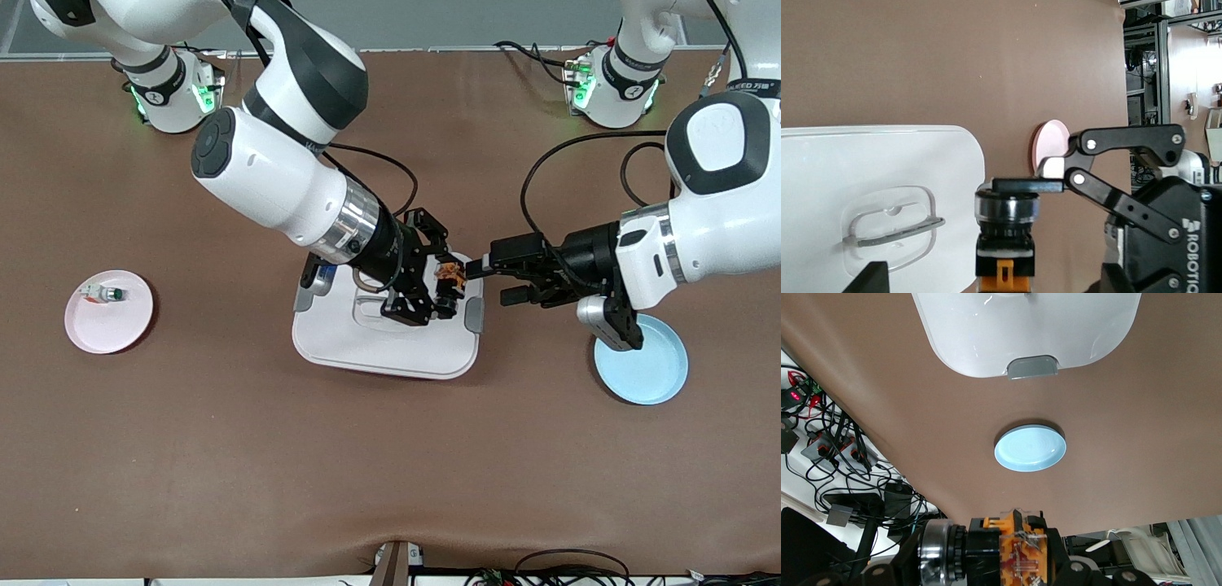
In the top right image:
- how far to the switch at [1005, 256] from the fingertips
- 1.4 centimeters
